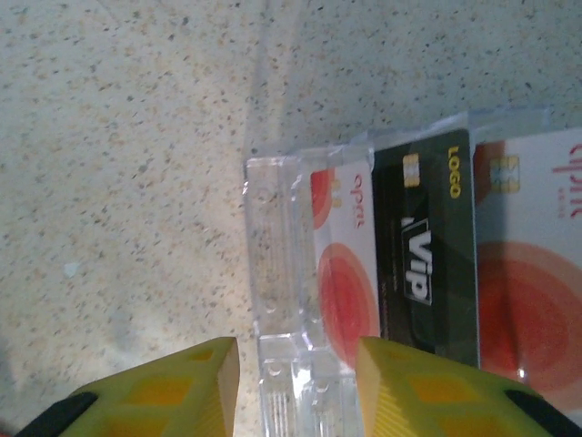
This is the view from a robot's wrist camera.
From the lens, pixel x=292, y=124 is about 20 cm away.
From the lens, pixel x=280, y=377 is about 21 cm away.
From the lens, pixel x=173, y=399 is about 7 cm away.
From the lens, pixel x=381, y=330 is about 14 cm away.
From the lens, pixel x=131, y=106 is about 20 cm away.
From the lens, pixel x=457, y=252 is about 11 cm away.
